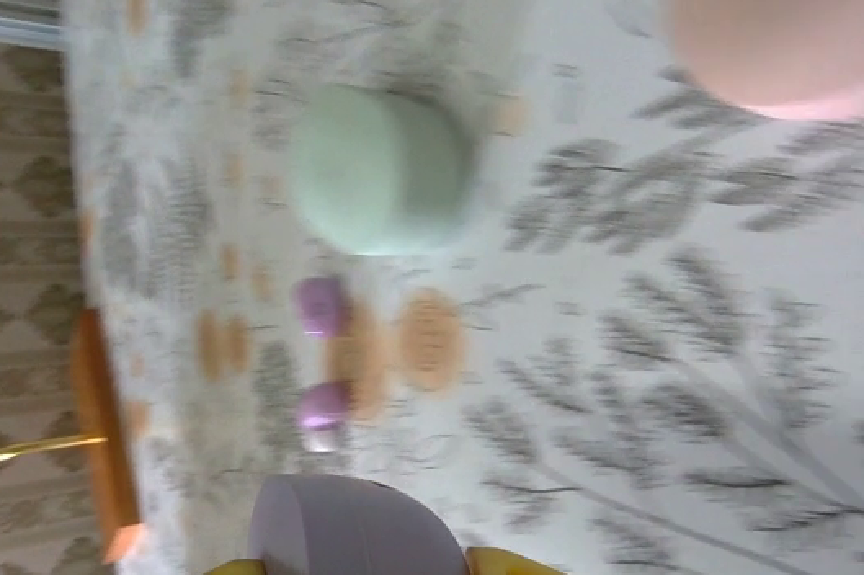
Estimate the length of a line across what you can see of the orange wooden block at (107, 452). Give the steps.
Real size: about 22.2 cm
Endpoints: (81, 315), (126, 552)
Apparent size = sqrt((126 - 81)^2 + (552 - 315)^2) = 241 px
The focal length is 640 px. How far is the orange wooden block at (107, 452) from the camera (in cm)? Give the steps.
Depth = focal length * real size / apparent size = 640 * 22.2 / 241 = 59.0 cm
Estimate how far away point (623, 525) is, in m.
0.132
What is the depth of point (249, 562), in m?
0.087
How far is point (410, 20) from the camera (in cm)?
17.6
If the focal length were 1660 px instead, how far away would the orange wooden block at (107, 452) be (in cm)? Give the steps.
Depth = focal length * real size / apparent size = 1660 * 22.2 / 241 = 152.9 cm
